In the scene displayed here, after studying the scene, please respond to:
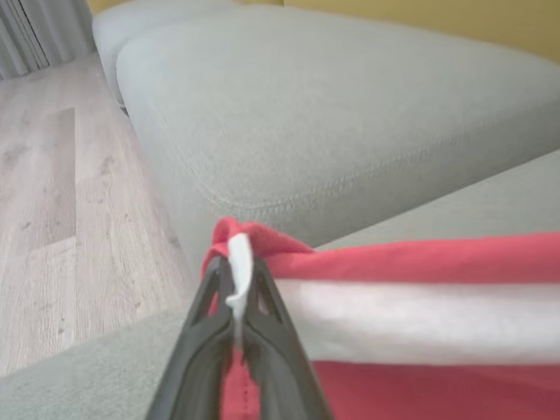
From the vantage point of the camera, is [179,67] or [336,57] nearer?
[336,57]

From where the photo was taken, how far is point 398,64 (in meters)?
0.564

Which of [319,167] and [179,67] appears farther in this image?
[179,67]

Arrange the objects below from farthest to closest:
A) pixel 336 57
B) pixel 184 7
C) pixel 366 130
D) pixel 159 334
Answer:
pixel 184 7
pixel 336 57
pixel 366 130
pixel 159 334

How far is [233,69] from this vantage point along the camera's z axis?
659 mm

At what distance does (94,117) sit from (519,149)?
1.717m

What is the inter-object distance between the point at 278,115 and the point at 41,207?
96.6 centimetres

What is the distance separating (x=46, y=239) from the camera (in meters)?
0.959

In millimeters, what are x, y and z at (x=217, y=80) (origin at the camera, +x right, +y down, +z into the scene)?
(-105, -217, 636)

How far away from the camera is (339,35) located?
72.6 cm

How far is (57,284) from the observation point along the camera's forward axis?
81.3cm

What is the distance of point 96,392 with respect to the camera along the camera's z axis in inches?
7.50

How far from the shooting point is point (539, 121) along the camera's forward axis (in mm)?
479

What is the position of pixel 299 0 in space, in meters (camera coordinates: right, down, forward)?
(0.058, -0.669, 1.254)

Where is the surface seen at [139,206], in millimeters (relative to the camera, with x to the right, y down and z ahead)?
(-400, -9, 1038)

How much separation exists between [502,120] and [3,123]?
222.5 centimetres

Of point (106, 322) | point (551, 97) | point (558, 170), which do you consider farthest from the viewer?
point (106, 322)

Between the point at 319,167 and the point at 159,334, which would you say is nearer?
the point at 159,334

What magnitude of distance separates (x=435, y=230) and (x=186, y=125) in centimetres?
39.7

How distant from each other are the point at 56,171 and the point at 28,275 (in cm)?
56.8

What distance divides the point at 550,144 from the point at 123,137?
1.366m

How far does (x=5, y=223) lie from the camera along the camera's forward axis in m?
1.056

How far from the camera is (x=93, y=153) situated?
4.526 feet
